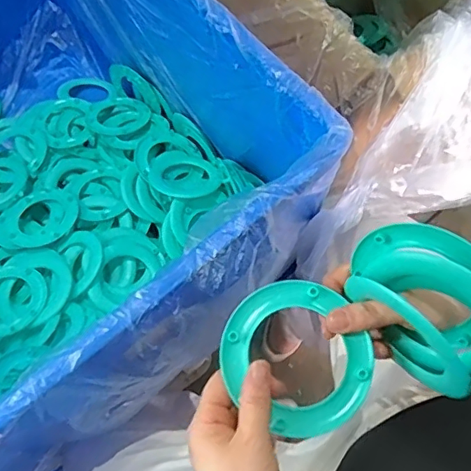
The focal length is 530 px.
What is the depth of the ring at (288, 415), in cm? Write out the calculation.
Endpoints: (296, 280), (296, 439)
Real size: about 11.4 cm
Size in pixels = 439 - 280 = 159 px
Depth = focal length * real size / size in pixels = 530 * 11.4 / 159 = 38.0 cm
